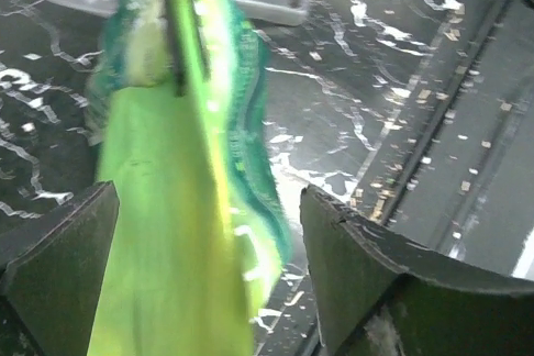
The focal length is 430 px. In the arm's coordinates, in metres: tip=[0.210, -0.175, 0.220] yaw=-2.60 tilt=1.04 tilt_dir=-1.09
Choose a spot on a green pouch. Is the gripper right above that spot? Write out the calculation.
Green pouch: at (201, 248)
Going straight down, the gripper lands at: (200, 194)
Offset right in the image ≈ 0.002 m
Offset up in the image ≈ -0.021 m
Image right, in the arm's axes = (cos(yaw), sin(yaw)) = (cos(-2.60), sin(-2.60)) = (-0.857, -0.516)
Image up, in the arm's axes = (-sin(yaw), cos(yaw)) = (0.516, -0.857)
Move = offset right × image right + offset up × image up = 0.002 × (-0.857, -0.516) + (-0.021) × (0.516, -0.857) = (-0.013, 0.017) m
Goal = tip + move = (0.210, -0.175) + (-0.013, 0.017) = (0.197, -0.158) m
Length of the move = √((-0.013)² + 0.017²) = 0.021 m
Lined up (within 0.02 m)? 0.021 ≥ 0.02, so no
